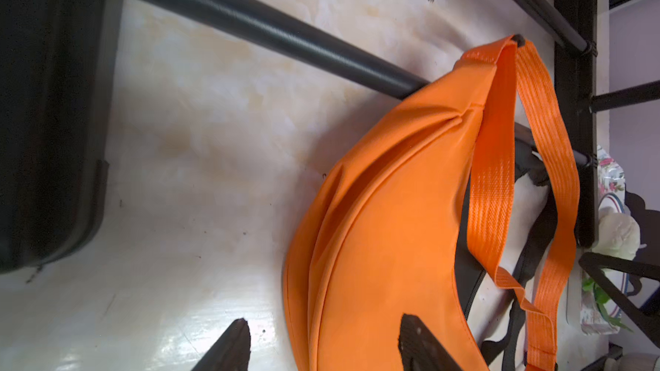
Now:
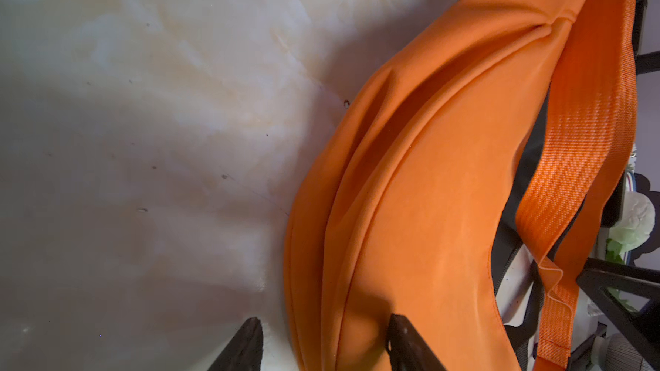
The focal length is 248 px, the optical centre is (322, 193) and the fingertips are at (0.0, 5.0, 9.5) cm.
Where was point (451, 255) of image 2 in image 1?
[406, 281]
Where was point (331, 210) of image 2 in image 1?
[312, 253]
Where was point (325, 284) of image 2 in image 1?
[309, 303]
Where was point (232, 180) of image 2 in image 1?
[249, 235]
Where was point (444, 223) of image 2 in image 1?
[392, 257]
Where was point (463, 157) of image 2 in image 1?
[401, 211]
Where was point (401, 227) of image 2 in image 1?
[357, 262]
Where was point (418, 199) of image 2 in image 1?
[368, 242]
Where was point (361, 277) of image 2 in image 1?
[330, 296]
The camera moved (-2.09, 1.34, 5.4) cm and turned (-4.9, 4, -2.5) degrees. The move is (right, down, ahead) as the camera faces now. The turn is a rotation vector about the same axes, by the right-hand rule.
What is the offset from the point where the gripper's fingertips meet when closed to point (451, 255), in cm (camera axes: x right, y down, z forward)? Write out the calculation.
Same point in image 1: (406, 281)
Lens distortion: small
Corrected for the turn = (406, 281) rotated by (4.9, -4, 2.5) degrees = (382, 259)
Shift in x = 382 - 451 = -69 px
Pixels from centre = 382 - 322 = 60 px
Depth = (focal length * move right - pixels from centre * move ahead) / shift = (248 * (-2.09) - 60 * 5.4) / (-69) = (-518.32 - 324) / (-69) = -842.32 / (-69) = 12.2 cm
Right of the camera: about 6.3 cm
Down from the camera: about 2.8 cm
Offset = (right, down, depth) - fingertips = (6.3, 2.8, 12.2) - (0.0, 5.0, 9.5) = (6.3, -2.2, 2.7) cm
Would the fingertips close on that exact spot? no
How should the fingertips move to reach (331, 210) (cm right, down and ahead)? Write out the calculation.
Same point in image 1: (312, 253)
Lens distortion: small
Corrected for the turn = (312, 253) rotated by (4.9, -4, 2.5) degrees = (293, 230)
Shift in x = 293 - 331 = -38 px
Pixels from centre = 293 - 322 = -29 px
Depth = (focal length * move right - pixels from centre * move ahead) / shift = (248 * (-2.09) - (-29) * 5.4) / (-38) = (-518.32 - (-156.6)) / (-38) = -361.72 / (-38) = 9.5 cm
Right of the camera = (x - centre x) * depth / focal length = (331 - 322) * 9.5 / 248 = 0.3 cm
Down from the camera = (y - centre y) * depth / focal length = (210 - 193) * 9.5 / 248 = 0.7 cm
Offset = (right, down, depth) - fingertips = (0.3, 0.7, 9.5) - (0.0, 5.0, 9.5) = (0.3, -4.3, 0.0) cm
Would the fingertips close on that exact spot? no
